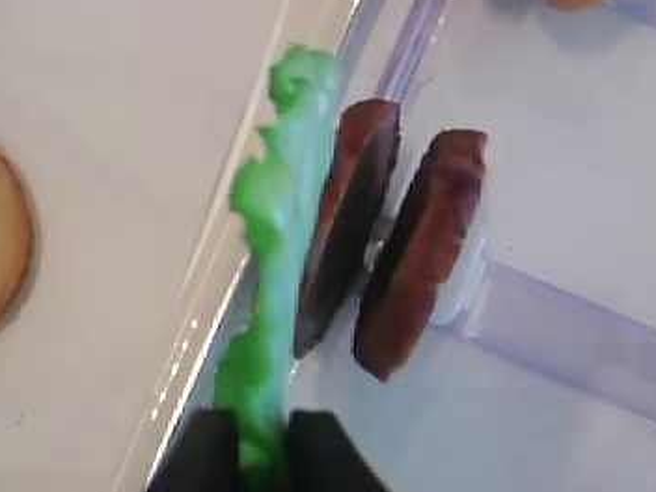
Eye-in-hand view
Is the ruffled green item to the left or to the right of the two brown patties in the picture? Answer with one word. Left
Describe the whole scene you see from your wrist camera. A ruffled green lettuce leaf is held between dark gripper tips at the bottom of the view. Beside it, two brown patties stand on edge in a clear plastic container with dividers. A rounded tan item is partly visible on the pale surface at the left edge.
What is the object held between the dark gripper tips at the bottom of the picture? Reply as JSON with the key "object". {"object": "green lettuce leaf"}
Measure the straight-line distance from the ruffled green lettuce leaf @ (280, 239) to the spot at (437, 474). (Unit: millimetres) Format: JSON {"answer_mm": 259}
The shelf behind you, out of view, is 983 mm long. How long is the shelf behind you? The shelf behind me is 983 mm long.
